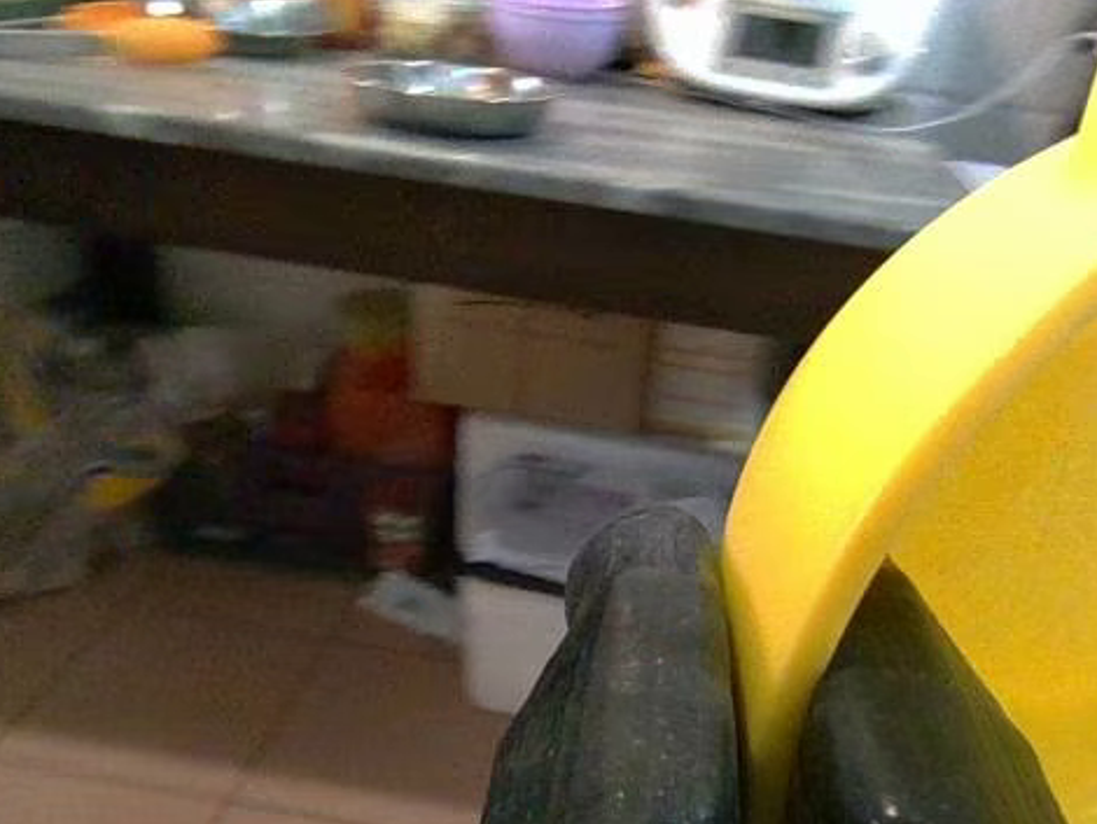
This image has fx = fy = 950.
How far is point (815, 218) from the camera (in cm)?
58.6
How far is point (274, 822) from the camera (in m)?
0.969
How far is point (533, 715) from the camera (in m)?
0.064
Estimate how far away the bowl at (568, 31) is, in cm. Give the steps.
True span ≈ 12.6 cm
Edge pixels: (489, 20), (621, 39)
Span in the image = √((621 − 489)² + (39 − 20)²) = 133 px
Distance = focal length × true span ÷ span in the image = 950 × 12.6 ÷ 133 = 90.0 cm
